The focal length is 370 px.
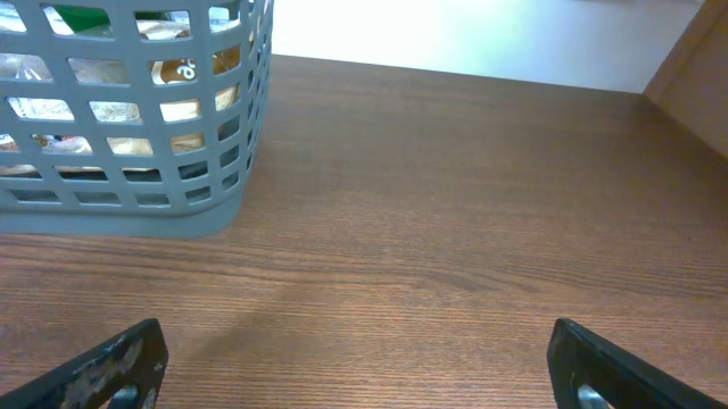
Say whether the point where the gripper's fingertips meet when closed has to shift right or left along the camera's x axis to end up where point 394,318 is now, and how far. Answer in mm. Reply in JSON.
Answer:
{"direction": "right", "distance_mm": 24}

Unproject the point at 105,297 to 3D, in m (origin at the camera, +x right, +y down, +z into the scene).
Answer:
(-0.171, 0.063, 0.245)

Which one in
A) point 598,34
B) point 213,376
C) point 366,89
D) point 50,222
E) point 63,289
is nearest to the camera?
point 213,376

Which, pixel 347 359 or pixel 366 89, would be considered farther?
pixel 366 89

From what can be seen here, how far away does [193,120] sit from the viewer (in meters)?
0.21

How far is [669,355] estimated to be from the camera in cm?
26.7

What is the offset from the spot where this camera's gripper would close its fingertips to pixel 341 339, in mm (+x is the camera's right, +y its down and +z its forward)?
(-12, 56, 150)

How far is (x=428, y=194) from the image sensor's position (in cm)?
36.8

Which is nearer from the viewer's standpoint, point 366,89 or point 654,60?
point 366,89

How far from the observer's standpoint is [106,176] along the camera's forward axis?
0.24 meters

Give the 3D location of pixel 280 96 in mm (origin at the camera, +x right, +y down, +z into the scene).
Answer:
(-104, -139, 478)

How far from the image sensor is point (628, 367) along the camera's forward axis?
0.07 metres

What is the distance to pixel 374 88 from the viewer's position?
0.53m

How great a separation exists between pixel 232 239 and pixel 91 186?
101 mm

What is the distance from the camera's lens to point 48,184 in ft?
0.77

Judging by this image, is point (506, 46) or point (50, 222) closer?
point (50, 222)

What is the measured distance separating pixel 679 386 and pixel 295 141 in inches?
14.94

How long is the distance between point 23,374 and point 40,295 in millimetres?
53

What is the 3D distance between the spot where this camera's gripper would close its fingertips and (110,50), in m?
0.18

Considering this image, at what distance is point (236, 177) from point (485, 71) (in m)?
0.49

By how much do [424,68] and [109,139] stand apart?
0.49m

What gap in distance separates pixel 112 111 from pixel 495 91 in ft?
1.71

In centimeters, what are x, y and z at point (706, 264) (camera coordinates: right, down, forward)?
(32.6, 5.8, 34.4)

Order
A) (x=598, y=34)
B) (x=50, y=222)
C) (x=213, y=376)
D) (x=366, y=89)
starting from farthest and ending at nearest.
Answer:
(x=598, y=34) > (x=366, y=89) > (x=50, y=222) > (x=213, y=376)

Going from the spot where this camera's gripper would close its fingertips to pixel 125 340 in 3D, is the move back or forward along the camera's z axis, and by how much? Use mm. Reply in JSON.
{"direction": "back", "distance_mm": 19}

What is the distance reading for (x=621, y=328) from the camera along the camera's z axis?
278 millimetres

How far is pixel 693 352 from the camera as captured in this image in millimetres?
271
